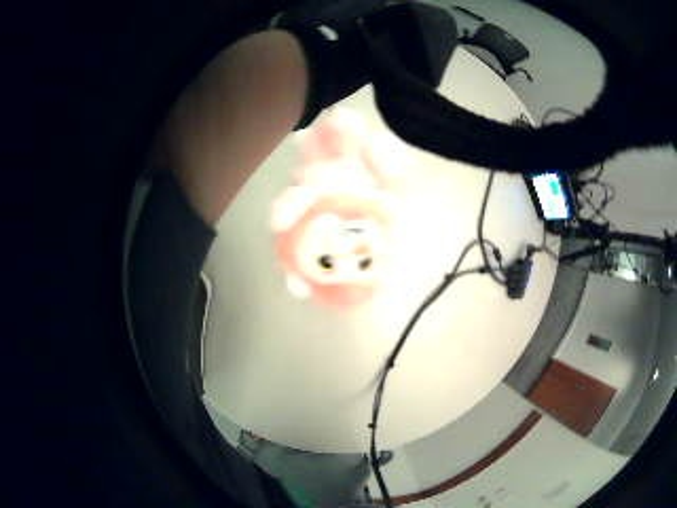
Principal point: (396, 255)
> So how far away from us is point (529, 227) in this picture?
0.306 metres
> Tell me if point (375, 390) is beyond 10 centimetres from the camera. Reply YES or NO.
YES
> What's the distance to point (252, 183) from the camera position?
0.159 metres
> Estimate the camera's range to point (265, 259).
0.174 metres
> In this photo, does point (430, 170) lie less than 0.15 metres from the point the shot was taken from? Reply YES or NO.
NO
